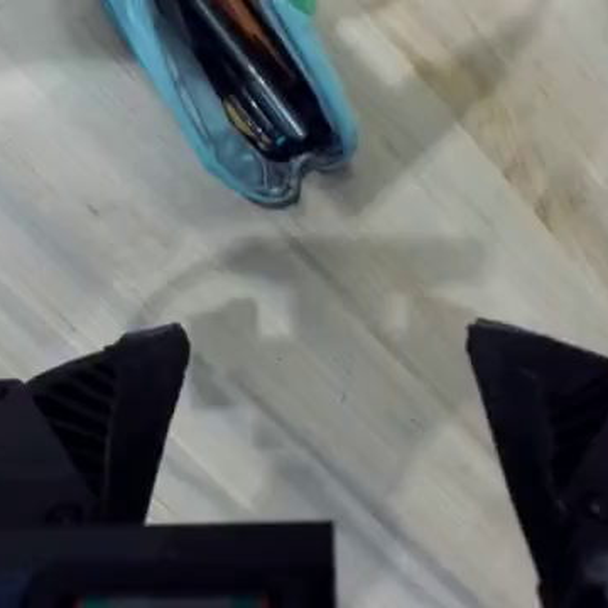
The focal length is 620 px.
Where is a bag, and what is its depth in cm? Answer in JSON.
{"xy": [232, 56], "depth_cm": 34.4}
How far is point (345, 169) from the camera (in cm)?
40.2
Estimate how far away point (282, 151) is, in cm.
35.9
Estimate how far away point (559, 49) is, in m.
0.408
